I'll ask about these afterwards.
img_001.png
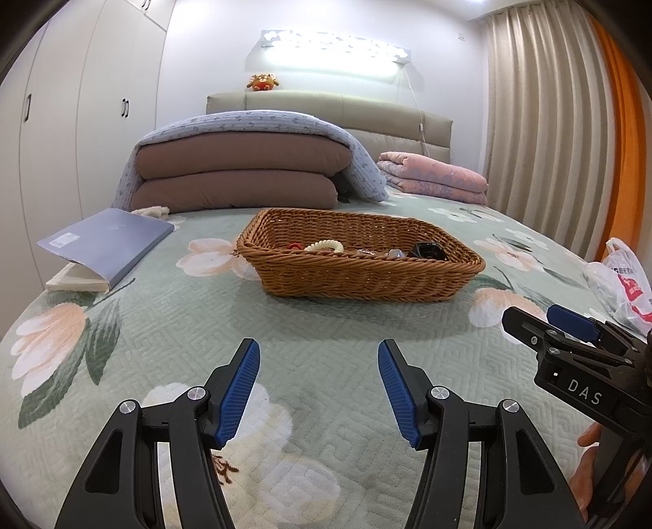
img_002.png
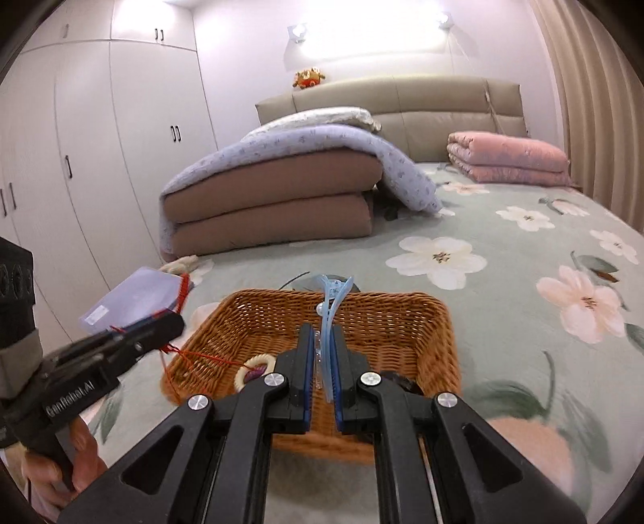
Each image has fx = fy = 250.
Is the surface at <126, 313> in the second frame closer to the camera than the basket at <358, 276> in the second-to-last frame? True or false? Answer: false
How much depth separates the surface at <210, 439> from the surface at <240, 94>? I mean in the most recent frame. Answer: 1.493 meters
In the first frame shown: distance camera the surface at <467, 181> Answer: 1.212 meters
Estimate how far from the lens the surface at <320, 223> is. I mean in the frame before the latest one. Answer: 0.393 meters
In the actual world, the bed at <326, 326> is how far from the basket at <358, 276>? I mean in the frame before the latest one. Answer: 0.060 meters
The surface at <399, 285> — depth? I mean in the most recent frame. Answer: 0.394 meters
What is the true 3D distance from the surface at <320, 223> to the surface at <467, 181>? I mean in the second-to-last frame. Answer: 1.279 meters
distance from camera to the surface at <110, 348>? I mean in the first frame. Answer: 0.174 meters
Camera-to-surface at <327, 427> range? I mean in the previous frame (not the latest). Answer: 0.148 meters
